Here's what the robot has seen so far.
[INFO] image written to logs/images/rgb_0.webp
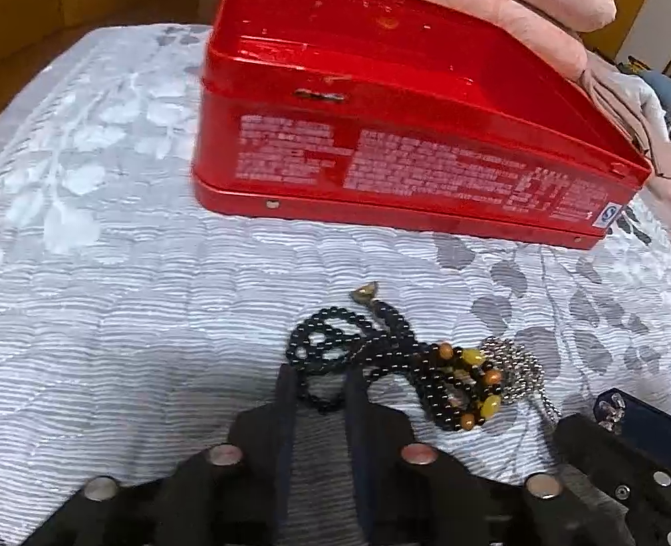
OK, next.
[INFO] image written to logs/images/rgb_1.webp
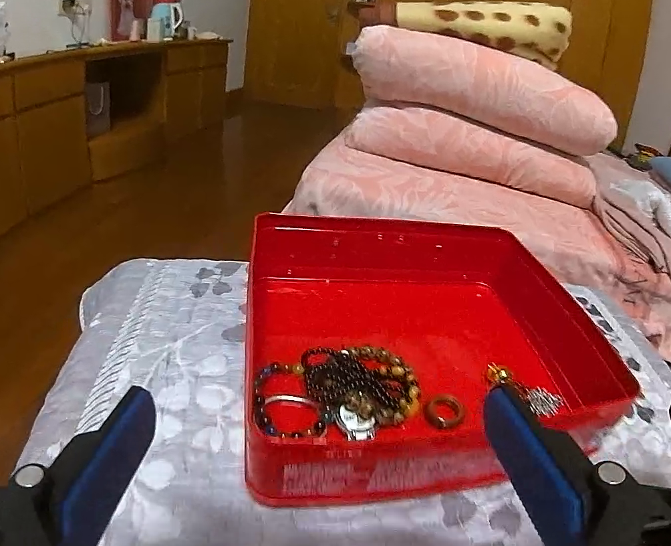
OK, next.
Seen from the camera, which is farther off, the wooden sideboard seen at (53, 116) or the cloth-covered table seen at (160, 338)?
The wooden sideboard

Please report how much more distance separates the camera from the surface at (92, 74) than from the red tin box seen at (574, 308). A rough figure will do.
About 1228 mm

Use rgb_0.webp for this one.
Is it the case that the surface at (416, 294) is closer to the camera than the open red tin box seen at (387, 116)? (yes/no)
No

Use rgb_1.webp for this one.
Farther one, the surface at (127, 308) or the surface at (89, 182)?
The surface at (89, 182)

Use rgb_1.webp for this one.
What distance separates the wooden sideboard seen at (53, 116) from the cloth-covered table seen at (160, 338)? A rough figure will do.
About 1455 mm

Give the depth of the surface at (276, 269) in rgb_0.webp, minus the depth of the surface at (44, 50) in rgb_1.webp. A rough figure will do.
-1234 mm

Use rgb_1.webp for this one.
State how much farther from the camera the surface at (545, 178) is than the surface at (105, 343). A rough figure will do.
About 583 mm

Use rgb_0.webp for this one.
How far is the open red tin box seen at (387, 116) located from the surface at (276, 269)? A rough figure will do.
About 70 mm

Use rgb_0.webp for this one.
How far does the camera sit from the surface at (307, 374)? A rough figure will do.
About 129 mm

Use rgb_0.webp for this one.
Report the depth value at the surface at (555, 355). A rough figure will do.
About 164 mm

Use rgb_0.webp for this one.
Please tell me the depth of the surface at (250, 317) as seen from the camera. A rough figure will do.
About 138 mm

